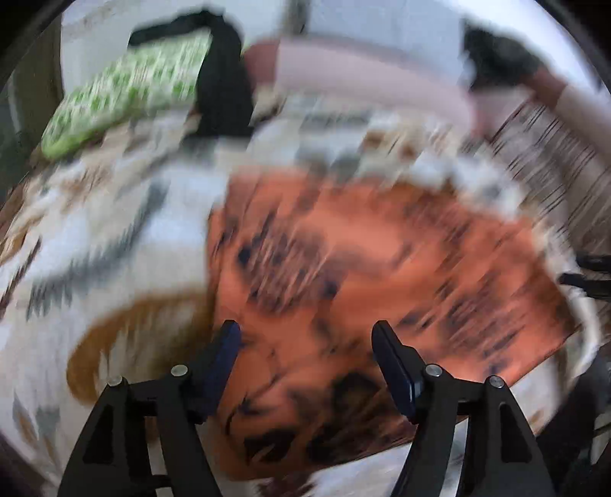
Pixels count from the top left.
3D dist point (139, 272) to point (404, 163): 0.44 m
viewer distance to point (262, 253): 0.18 m
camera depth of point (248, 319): 0.15 m
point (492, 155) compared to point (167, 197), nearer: point (167, 197)
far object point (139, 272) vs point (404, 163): point (404, 163)
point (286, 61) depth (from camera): 0.42 m
